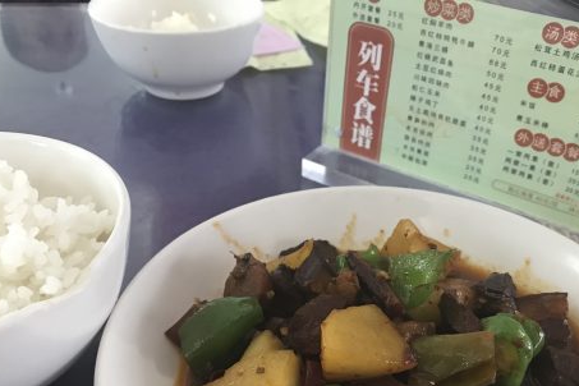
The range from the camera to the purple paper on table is 69.2 cm.
